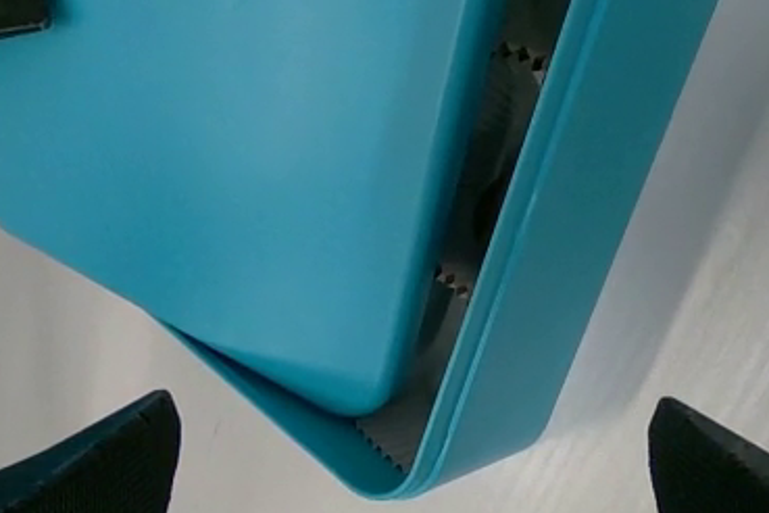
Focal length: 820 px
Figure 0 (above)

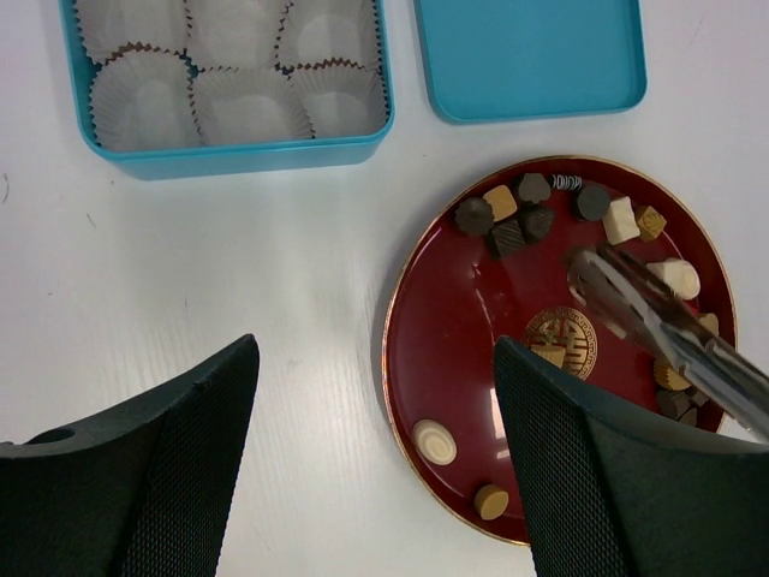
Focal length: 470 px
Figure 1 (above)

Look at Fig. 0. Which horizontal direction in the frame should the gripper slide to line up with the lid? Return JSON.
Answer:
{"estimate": "left"}
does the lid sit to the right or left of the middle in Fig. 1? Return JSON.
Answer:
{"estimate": "right"}
